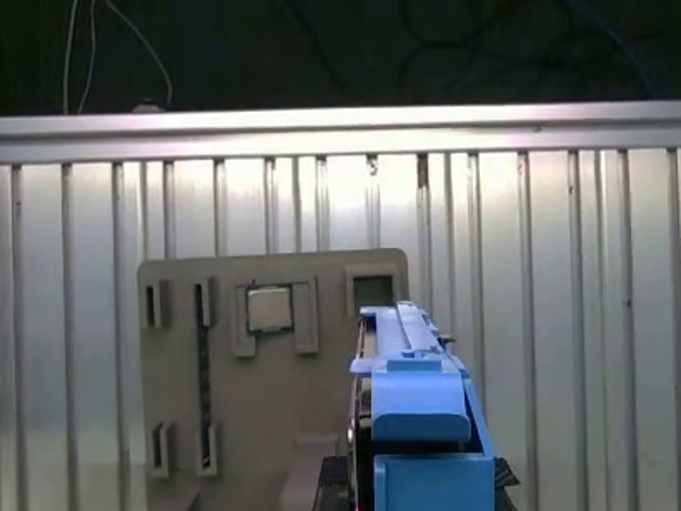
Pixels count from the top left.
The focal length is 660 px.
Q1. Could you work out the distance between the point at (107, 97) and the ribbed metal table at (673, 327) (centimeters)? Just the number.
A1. 119.5

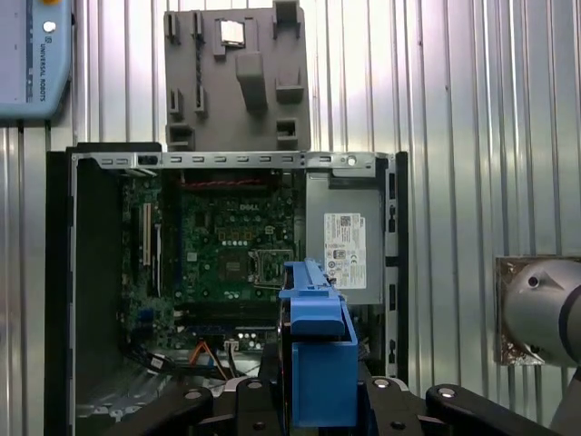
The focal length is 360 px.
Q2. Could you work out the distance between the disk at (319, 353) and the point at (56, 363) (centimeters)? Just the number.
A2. 34.5

